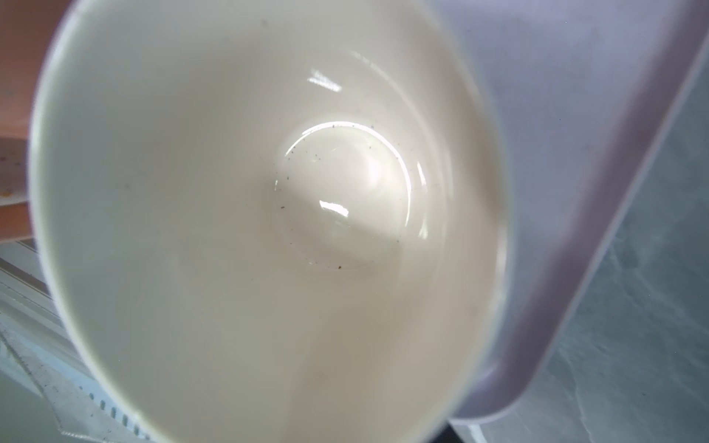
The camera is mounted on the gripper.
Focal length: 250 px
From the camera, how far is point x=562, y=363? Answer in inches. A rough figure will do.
That's 5 inches.

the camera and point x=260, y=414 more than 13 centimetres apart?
No

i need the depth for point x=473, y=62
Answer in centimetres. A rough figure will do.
Depth: 10 centimetres.

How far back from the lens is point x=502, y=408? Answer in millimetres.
Around 112 millimetres.

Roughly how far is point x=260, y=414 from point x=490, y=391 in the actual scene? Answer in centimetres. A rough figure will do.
approx 11 centimetres

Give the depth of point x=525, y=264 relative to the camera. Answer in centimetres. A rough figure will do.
The depth is 11 centimetres.

